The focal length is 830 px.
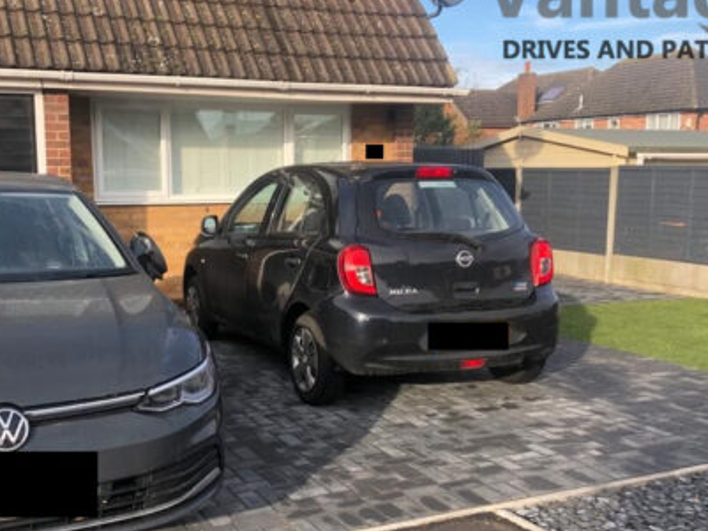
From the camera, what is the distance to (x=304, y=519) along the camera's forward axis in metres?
4.00

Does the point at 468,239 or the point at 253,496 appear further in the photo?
the point at 468,239

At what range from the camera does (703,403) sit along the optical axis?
631 cm

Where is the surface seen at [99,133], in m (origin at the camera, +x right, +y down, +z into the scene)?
(-2.94, -1.53, 9.50)

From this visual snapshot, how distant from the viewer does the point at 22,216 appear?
4.48 m

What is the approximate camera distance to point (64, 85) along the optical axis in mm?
8592

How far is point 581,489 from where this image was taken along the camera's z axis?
4464 mm

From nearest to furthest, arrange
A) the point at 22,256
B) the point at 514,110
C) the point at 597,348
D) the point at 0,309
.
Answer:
1. the point at 0,309
2. the point at 22,256
3. the point at 597,348
4. the point at 514,110

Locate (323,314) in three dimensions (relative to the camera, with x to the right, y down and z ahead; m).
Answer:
(-0.21, 0.34, 5.67)

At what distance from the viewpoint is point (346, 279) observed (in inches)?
217

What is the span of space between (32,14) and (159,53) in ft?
4.54

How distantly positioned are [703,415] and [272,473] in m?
3.22

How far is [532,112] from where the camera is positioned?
197 ft

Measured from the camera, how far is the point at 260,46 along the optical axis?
9.90 metres

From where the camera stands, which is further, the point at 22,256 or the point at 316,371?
the point at 316,371

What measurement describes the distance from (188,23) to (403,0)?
10.4 ft

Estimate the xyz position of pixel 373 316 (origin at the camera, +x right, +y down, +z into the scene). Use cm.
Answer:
(12, 34, 543)

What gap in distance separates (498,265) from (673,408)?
173 centimetres

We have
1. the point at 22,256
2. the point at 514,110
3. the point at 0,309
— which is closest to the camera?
the point at 0,309

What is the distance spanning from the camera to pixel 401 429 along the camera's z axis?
5505 millimetres

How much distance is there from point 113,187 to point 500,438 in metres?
6.02

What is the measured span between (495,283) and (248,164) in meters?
5.47

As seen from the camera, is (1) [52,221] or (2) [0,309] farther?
(1) [52,221]
